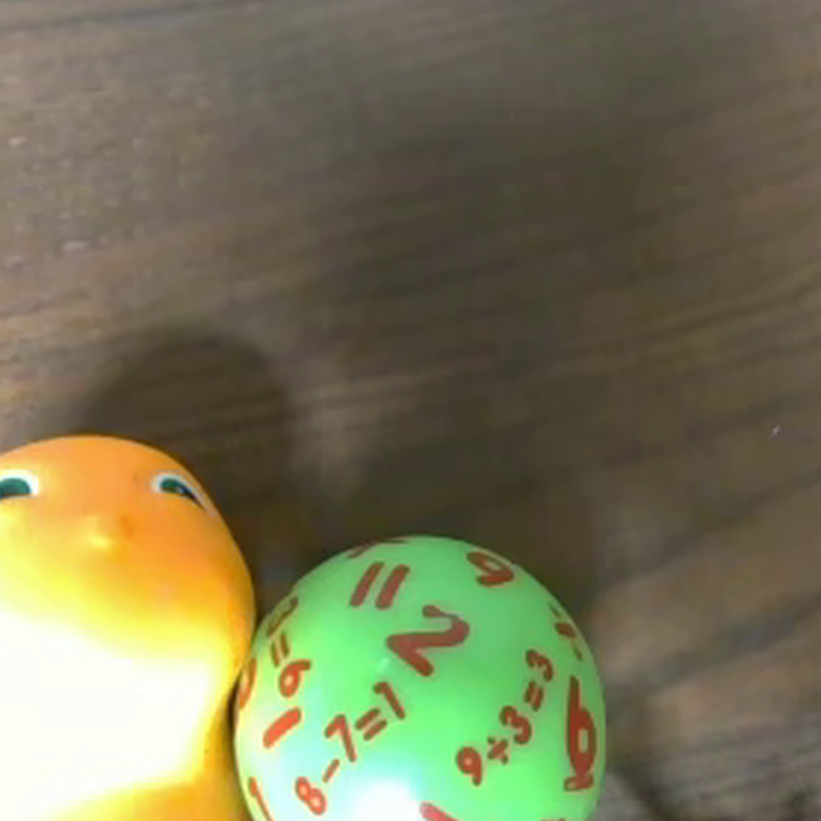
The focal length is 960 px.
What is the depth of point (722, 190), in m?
0.235
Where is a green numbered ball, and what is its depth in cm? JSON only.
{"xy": [420, 710], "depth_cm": 14.6}
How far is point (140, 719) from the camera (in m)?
0.156
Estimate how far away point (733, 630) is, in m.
0.210
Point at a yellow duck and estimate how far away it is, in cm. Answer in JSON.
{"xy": [84, 562], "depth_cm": 15.3}
